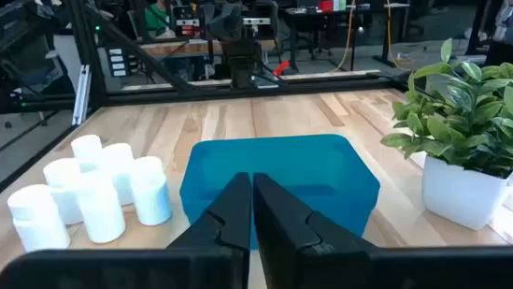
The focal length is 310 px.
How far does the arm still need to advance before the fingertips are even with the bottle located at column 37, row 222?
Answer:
15.1 centimetres or so.
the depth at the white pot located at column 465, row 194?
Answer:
About 29.3 centimetres.
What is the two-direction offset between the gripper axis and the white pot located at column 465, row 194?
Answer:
The move is 22.0 centimetres to the right and 9.9 centimetres down.
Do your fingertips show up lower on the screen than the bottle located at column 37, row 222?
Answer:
No.
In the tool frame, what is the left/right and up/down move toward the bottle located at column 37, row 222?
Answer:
Shift it 19.7 centimetres to the left and 12.6 centimetres down.
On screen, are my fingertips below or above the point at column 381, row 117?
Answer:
The fingertips appear below the point at column 381, row 117 in the photo.
